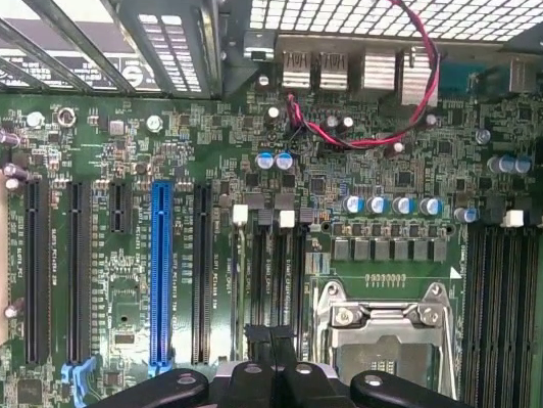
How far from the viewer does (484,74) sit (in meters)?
0.209

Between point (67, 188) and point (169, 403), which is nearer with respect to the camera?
point (169, 403)

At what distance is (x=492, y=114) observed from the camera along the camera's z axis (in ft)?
0.717

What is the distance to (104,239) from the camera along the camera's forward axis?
0.199m

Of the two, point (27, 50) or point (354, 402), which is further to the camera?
point (27, 50)

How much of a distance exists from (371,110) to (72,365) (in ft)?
0.643

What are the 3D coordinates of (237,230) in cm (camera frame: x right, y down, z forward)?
(-1.7, 1.4, 20.4)

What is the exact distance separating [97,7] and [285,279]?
0.146 m

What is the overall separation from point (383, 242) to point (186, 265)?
10.1 centimetres

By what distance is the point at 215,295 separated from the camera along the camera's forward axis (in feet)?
0.671

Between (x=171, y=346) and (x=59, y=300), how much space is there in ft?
0.202

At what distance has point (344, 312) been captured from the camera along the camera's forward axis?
205 mm

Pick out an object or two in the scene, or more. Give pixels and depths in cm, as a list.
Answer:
- white clip (241, 214): 18.6 cm
- processor socket (386, 335): 21.1 cm

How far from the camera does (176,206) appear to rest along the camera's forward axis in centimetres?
20.2

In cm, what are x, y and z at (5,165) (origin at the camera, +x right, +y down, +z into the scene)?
(-12.5, -1.8, 18.2)

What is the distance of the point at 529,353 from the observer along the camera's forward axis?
220mm

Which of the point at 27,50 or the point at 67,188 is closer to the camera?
the point at 27,50

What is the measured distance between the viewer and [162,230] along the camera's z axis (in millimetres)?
194
